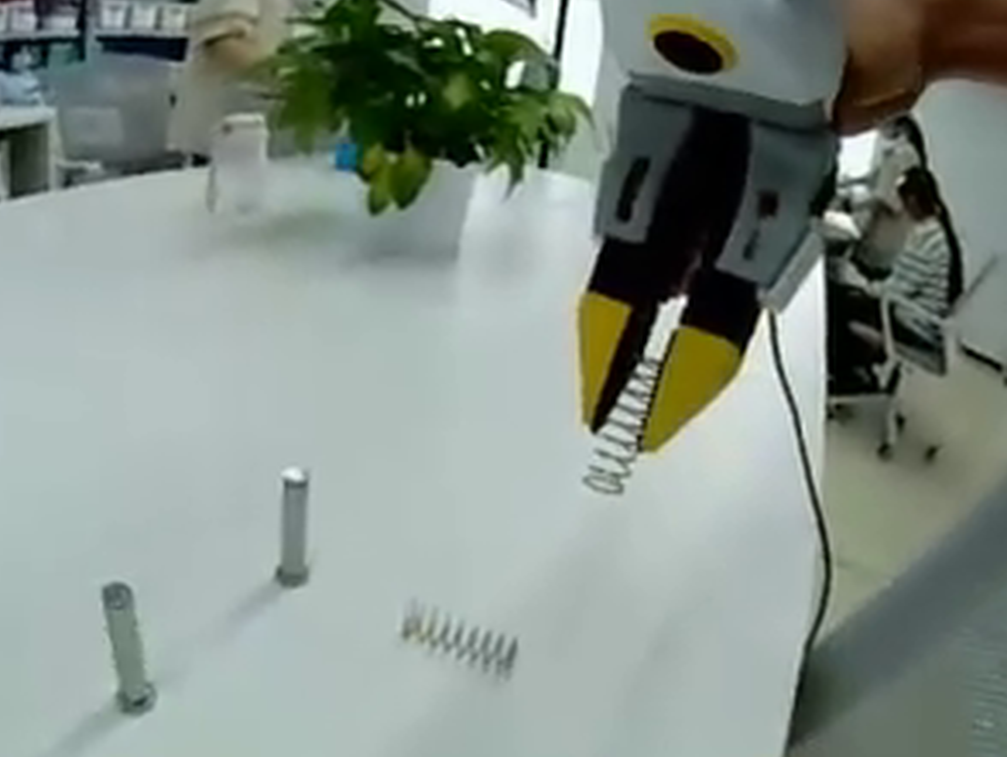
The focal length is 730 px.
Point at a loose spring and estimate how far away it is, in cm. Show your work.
Position in the image: (464, 635)
Endpoints: (402, 620), (515, 661)
Span in pixels = √((515 − 402)² + (661 − 620)²) = 120 px
Physical span ≈ 5.5 cm
Distance from the camera = focal length × physical span ÷ span in pixels = 730 × 5.5 ÷ 120 = 33.5 cm
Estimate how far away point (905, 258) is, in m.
2.411
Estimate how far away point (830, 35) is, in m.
0.163
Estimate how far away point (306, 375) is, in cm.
54.5
